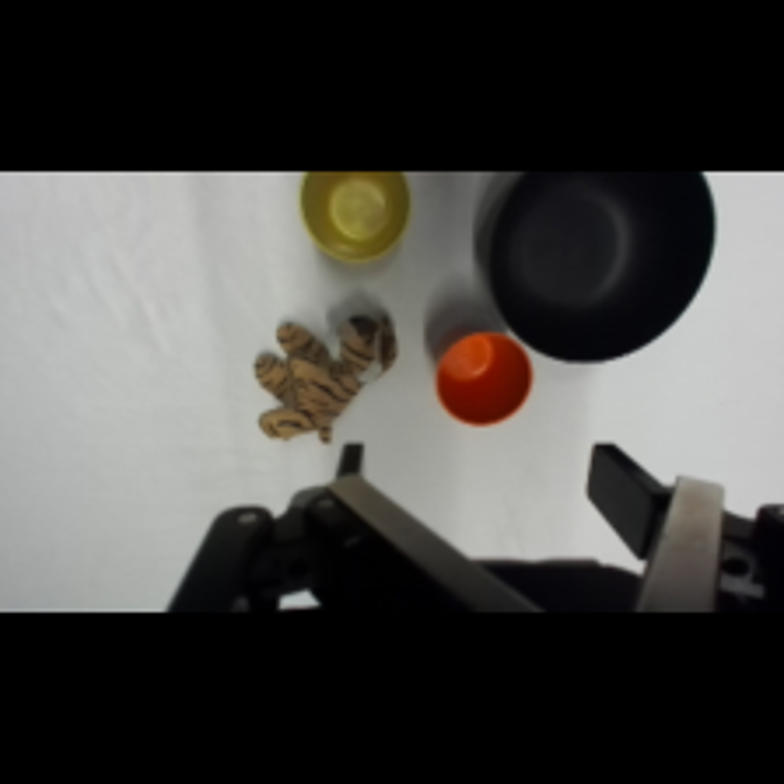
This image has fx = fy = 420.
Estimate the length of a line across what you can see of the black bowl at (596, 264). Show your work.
True size ≈ 17.6 cm
Opposite edges: (484, 266), (708, 266)
Apparent size = 708 - 484 = 224 px
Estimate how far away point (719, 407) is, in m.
0.445
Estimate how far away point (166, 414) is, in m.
0.430
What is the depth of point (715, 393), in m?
0.440
